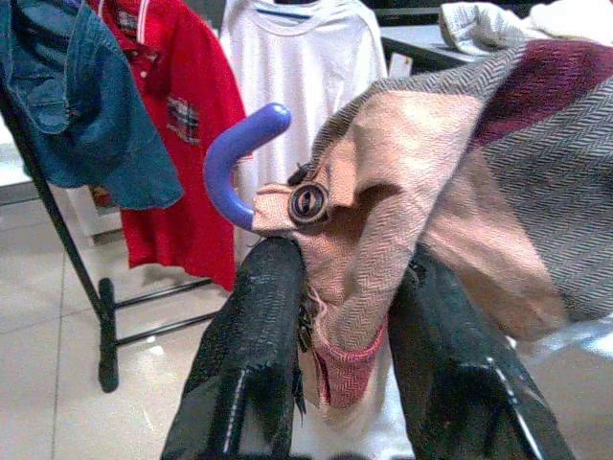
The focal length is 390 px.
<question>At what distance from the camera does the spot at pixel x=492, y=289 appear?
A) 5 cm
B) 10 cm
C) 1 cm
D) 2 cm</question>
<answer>B</answer>
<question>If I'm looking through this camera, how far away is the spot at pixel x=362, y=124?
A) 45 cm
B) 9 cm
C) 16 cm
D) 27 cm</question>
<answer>B</answer>
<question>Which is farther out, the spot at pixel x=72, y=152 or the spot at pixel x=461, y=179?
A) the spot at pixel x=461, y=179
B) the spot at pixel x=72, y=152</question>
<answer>B</answer>
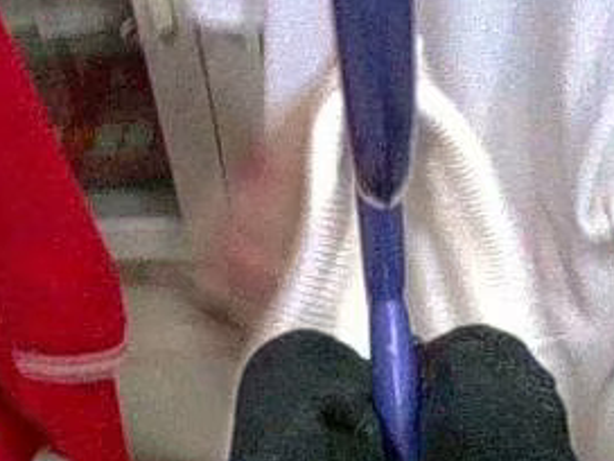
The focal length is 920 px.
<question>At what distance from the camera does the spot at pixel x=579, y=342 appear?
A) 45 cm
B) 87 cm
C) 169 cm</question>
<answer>A</answer>
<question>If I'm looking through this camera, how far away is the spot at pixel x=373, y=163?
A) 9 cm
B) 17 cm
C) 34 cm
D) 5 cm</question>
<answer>A</answer>
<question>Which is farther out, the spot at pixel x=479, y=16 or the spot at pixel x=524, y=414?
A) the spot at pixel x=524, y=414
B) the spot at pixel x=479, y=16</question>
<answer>B</answer>
